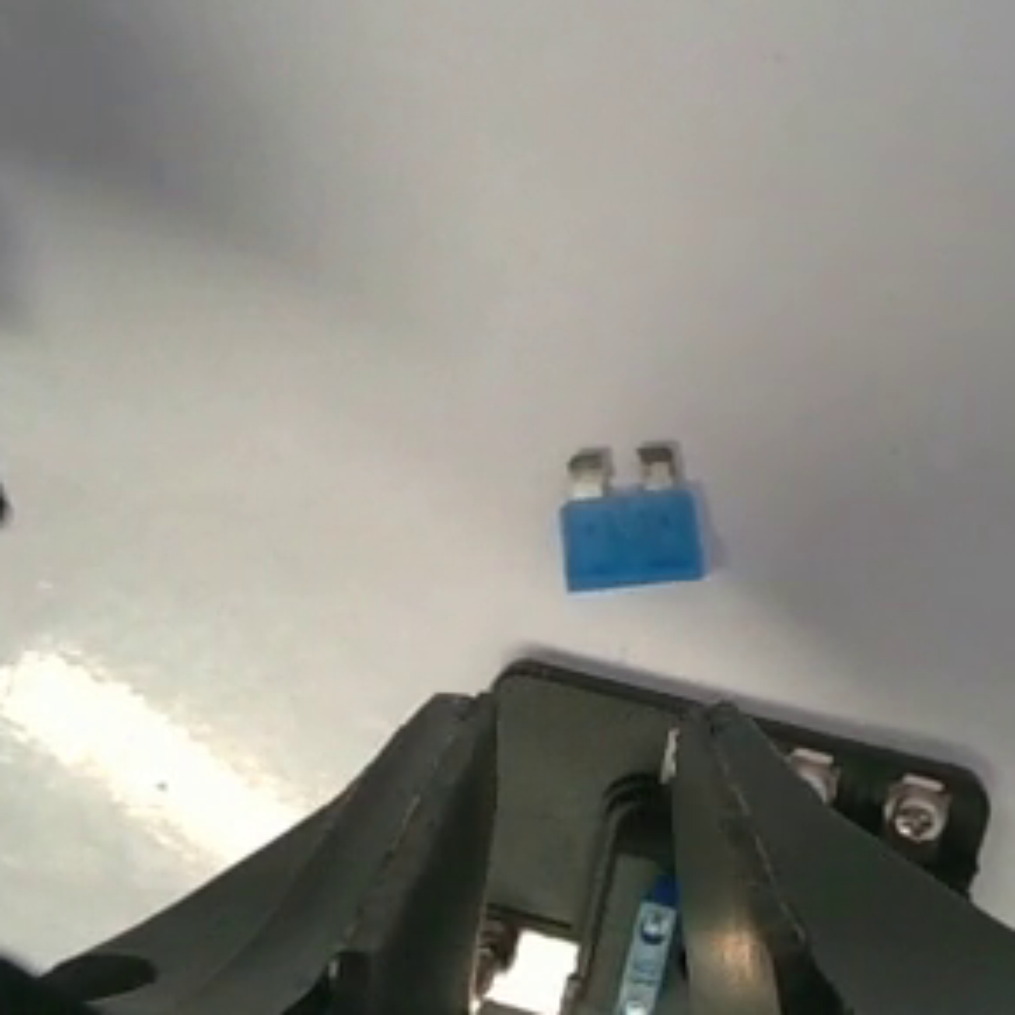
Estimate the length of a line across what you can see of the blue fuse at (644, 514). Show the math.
True span ≈ 1.9 cm
Opposite edges: (560, 523), (696, 510)
Apparent span = √((696 - 560)² + (523 - 510)²) = 137 px
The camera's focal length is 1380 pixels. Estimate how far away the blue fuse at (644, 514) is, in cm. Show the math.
Distance = focal length × true span / apparent span = 1380 × 1.9 / 137 = 19.1 cm
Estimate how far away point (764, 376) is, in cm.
18.7
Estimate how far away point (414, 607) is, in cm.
19.9
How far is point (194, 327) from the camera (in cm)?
19.8
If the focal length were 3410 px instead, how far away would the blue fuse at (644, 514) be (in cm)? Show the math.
Distance = focal length × true span / apparent span = 3410 × 1.9 / 137 = 47.3 cm
